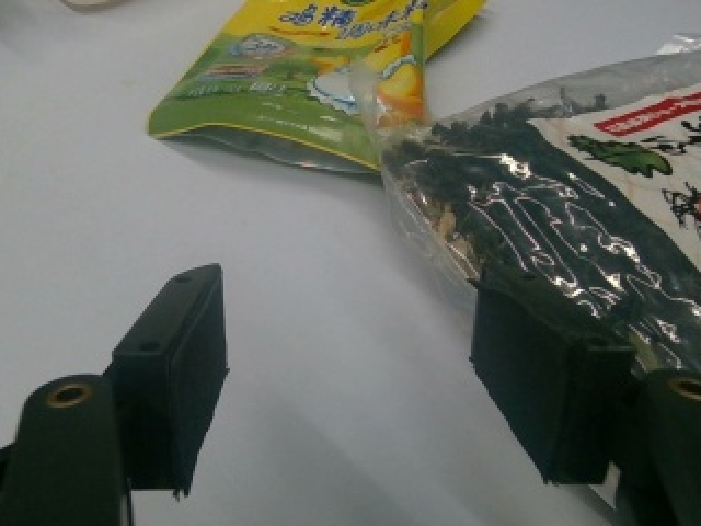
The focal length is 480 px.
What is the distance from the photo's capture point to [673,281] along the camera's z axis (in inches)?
5.92

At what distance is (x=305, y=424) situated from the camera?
14.9cm

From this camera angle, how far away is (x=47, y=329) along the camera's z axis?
16.4cm

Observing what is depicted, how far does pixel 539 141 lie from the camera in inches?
7.43

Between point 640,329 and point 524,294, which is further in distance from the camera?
point 640,329

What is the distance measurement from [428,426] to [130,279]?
0.401 feet

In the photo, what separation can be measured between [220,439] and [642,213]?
0.154 meters

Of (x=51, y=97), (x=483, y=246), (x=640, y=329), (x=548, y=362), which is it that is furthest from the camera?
(x=51, y=97)

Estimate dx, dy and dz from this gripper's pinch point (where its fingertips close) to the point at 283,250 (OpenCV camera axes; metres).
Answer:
(-0.026, -0.011, 0.079)

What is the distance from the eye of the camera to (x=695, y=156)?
188 mm

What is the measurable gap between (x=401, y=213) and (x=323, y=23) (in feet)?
0.549

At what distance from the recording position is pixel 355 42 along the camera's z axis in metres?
0.263

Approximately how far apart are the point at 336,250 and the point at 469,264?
0.179 feet

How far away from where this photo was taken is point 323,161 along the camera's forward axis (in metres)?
0.215

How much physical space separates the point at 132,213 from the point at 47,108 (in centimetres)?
10.6

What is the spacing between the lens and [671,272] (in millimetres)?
152

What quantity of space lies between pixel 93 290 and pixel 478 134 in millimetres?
163

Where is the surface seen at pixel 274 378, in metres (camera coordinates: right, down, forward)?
(-0.025, 0.038, 0.158)

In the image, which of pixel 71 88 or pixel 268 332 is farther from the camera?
pixel 71 88

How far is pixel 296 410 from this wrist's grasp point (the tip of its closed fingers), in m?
0.059

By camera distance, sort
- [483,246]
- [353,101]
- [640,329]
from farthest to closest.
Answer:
[353,101] > [483,246] > [640,329]

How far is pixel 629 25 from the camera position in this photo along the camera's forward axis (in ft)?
1.059

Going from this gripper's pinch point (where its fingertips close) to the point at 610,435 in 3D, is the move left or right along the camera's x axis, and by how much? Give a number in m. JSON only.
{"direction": "right", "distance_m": 0.038}

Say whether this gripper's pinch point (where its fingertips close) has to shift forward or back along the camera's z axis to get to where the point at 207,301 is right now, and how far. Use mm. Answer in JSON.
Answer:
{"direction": "back", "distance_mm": 29}

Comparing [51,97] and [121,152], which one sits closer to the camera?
[121,152]

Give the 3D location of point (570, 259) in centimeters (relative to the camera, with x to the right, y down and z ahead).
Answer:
(6.9, -0.1, 15.7)

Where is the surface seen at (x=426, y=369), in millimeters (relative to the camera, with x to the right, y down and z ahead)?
(25, 36, 163)
